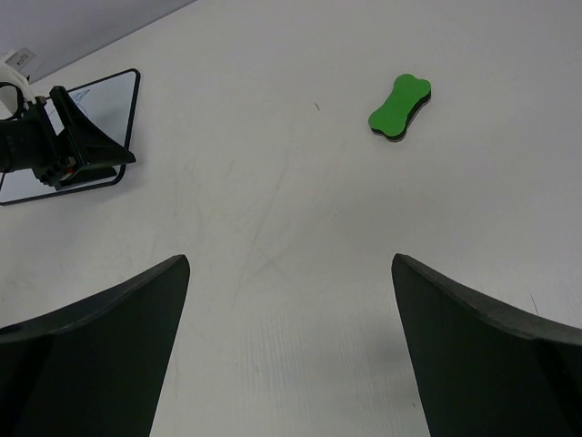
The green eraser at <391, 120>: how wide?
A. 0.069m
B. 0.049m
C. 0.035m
C
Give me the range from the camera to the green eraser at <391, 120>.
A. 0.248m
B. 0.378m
B
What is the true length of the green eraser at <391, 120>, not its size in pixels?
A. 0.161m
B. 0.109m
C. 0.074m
C
